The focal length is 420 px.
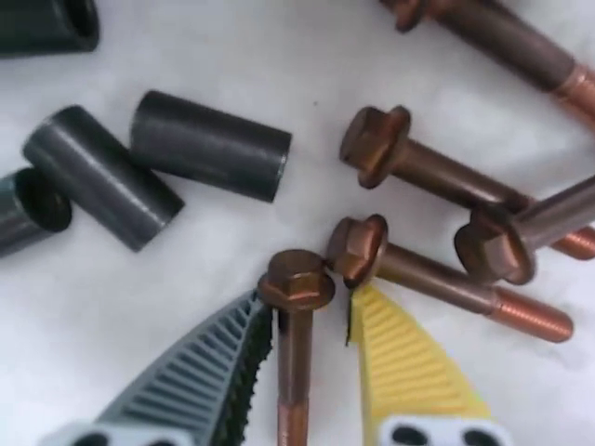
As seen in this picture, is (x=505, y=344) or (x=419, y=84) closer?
(x=419, y=84)

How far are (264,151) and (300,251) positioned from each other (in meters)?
0.03

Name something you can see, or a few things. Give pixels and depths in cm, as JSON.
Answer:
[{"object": "copper bolt", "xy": [296, 353], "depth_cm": 11.5}]

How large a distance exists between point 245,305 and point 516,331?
0.08m

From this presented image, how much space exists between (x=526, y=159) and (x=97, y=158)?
0.11 m

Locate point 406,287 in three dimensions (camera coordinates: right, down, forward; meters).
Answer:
(0.029, 0.017, 0.110)

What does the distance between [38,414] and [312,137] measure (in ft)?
0.41

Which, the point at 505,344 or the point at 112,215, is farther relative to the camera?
the point at 505,344

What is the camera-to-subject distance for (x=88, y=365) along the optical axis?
131 mm

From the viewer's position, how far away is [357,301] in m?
0.11

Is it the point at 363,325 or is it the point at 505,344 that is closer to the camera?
the point at 363,325

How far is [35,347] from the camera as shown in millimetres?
129

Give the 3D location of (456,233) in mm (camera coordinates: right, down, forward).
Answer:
(37, 2, 99)

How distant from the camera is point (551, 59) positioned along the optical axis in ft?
0.30

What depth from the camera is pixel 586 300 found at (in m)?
0.12

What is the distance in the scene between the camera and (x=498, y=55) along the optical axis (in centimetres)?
9.2

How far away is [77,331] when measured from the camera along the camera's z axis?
0.416 ft

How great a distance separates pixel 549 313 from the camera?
0.12m
